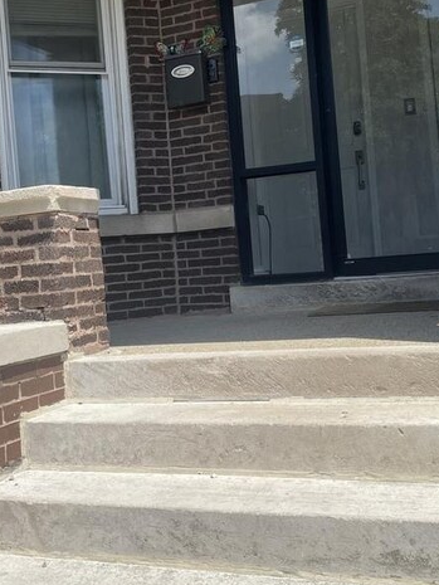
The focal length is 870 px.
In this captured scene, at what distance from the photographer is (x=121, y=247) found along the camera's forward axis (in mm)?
6117

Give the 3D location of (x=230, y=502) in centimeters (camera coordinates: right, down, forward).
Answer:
(4, 68, 291)

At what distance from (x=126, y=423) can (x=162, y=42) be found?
3661 millimetres

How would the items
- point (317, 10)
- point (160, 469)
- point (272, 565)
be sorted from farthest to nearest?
point (317, 10), point (160, 469), point (272, 565)

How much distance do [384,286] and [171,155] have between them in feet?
5.98

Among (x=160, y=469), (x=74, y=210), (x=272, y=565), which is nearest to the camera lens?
(x=272, y=565)

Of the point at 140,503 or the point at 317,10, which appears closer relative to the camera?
the point at 140,503

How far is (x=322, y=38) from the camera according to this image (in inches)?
233

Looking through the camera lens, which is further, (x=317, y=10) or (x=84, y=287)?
(x=317, y=10)

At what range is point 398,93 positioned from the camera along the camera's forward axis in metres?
6.22

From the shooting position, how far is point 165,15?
6.24 meters

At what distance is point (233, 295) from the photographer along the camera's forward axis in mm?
6042

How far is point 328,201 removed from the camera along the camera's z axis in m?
5.89

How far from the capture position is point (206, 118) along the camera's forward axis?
6148 mm

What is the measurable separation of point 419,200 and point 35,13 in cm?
305

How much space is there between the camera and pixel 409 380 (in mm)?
3348

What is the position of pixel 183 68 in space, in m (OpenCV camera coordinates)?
(-0.26, -1.59, 6.11)

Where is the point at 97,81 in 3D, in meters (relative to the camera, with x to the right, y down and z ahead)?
(-0.89, -1.54, 6.25)

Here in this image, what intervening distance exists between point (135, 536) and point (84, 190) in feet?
5.62

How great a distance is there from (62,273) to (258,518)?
158 cm

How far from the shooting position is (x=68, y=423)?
352 centimetres

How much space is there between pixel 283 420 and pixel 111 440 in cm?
70
